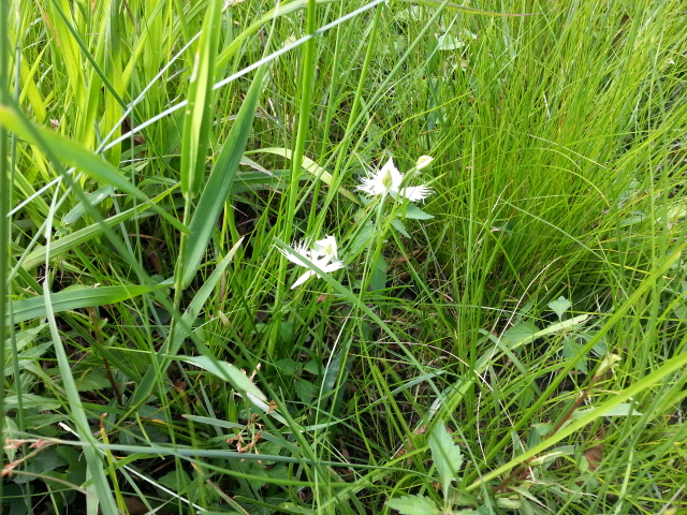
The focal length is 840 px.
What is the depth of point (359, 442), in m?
0.587
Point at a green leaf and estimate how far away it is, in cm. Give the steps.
Pixel: (220, 184)
Endpoints: (184, 287), (263, 65)
Apparent size = √((263 - 184)² + (287 - 65)²) = 236 px
Real size ≈ 12.4 cm
Distance from the camera = focal length · real size / apparent size = 840 · 12.4 / 236 = 44.1 cm
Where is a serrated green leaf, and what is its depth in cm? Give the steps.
Pixel: (444, 456)
Endpoints: (439, 423), (447, 497)
Apparent size = √((447 - 439)² + (497 - 423)²) = 74 px
Real size ≈ 4.2 cm
Distance from the camera = focal length · real size / apparent size = 840 · 4.2 / 74 = 47.7 cm
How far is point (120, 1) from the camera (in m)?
0.597
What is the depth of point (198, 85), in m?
0.379
